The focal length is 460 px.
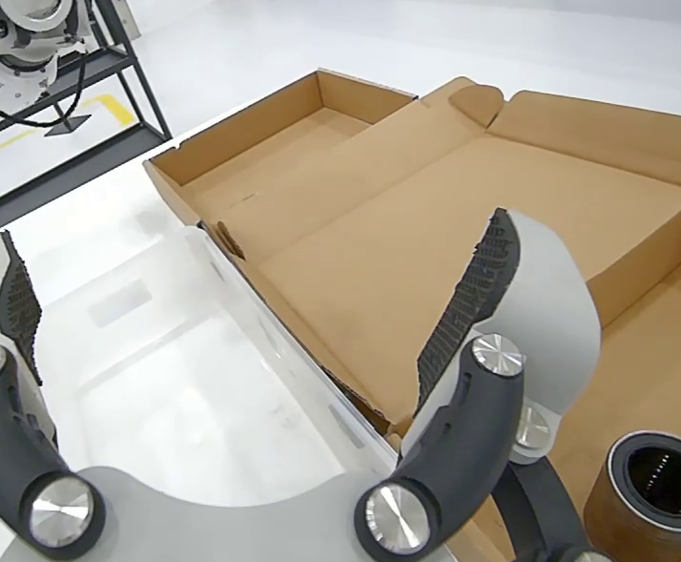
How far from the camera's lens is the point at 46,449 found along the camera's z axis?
69mm

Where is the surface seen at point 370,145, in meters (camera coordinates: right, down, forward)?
(0.028, -0.149, 0.523)

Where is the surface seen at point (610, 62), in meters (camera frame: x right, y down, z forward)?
(1.120, -0.894, 1.985)

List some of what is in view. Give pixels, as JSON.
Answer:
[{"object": "short dark cylindrical sleeve", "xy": [660, 506]}]

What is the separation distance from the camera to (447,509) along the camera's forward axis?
7.1 cm

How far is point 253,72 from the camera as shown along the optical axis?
2.710m

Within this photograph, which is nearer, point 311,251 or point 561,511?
point 561,511

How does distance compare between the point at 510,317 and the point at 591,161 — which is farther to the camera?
the point at 591,161

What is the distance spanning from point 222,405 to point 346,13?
3411 mm

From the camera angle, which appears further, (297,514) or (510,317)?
(510,317)

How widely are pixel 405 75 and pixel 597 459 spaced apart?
7.423ft

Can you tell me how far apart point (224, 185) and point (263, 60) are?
8.354 ft

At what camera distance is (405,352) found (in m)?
0.348

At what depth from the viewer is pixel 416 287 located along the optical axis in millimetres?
392

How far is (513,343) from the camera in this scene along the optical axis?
9.0 centimetres

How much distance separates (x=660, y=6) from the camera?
2234 millimetres

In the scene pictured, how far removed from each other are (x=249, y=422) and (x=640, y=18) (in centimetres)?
267.9

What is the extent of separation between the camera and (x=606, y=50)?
2060mm
